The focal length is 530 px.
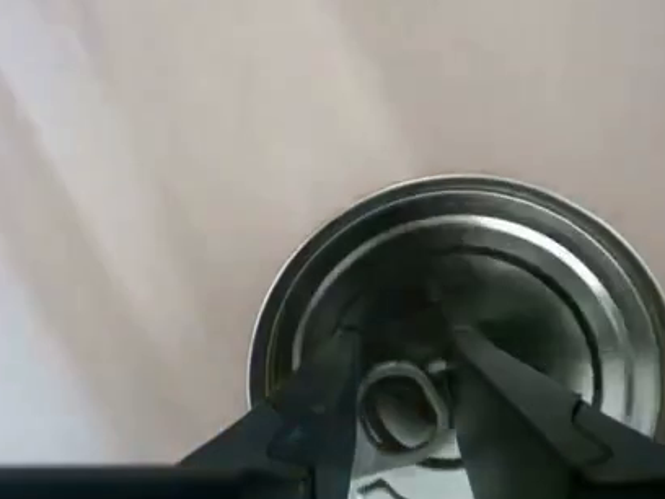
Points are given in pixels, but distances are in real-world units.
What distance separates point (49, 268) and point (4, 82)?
49 millimetres

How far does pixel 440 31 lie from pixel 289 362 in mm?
89

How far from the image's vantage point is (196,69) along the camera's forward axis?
0.14 m

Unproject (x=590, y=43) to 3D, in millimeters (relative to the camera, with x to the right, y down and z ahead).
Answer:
(61, -49, 123)

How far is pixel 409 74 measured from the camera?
129 millimetres

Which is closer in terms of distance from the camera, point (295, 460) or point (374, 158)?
point (295, 460)

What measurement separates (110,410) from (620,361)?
0.437ft

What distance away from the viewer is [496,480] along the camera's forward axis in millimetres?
86

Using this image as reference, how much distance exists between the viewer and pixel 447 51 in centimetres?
12.7

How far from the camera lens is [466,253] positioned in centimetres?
12.4

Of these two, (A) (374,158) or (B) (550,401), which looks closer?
(B) (550,401)

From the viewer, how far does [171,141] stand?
0.451 ft

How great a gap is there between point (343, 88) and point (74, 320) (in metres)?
0.09

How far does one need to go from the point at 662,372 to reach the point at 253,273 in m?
0.10

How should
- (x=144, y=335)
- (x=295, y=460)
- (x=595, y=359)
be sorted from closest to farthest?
1. (x=295, y=460)
2. (x=595, y=359)
3. (x=144, y=335)

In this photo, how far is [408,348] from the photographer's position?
0.12 metres

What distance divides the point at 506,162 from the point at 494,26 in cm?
3.2

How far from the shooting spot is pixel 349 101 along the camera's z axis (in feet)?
0.43

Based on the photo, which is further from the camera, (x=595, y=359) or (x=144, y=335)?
(x=144, y=335)

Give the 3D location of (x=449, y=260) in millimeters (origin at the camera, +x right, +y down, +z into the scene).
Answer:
(28, 3, 125)

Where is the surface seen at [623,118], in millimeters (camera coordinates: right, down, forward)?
(70, -31, 124)

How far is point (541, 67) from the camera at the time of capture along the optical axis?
12.5cm

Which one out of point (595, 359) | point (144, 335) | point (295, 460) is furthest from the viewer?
point (144, 335)
